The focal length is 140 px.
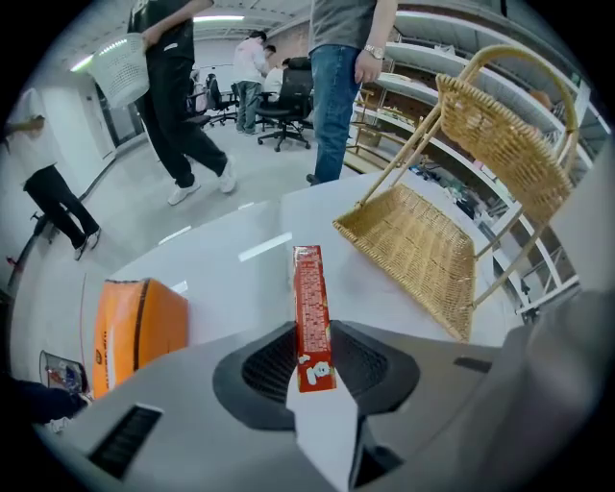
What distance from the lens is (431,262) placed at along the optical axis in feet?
0.69

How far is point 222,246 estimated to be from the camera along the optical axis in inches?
7.70

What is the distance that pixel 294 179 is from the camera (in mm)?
1163

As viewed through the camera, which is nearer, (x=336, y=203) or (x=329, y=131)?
(x=336, y=203)

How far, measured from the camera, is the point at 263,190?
101.9cm

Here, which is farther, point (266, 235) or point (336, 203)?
point (336, 203)

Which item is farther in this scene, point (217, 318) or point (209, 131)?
point (209, 131)

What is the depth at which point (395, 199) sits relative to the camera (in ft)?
0.89

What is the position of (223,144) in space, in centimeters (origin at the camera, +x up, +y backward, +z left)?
(143.2, -155.6, 121.6)

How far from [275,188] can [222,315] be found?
1067 mm

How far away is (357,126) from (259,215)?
1.42 meters

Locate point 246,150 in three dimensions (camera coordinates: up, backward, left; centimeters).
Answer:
(117.4, -145.0, 77.9)

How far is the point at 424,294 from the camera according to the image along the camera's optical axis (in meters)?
0.17

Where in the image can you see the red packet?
[312, 317]

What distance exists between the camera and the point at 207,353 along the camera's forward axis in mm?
117

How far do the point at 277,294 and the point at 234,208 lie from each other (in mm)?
909

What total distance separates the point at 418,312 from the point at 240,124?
9.983 feet

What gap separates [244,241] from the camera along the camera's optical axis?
0.21 metres
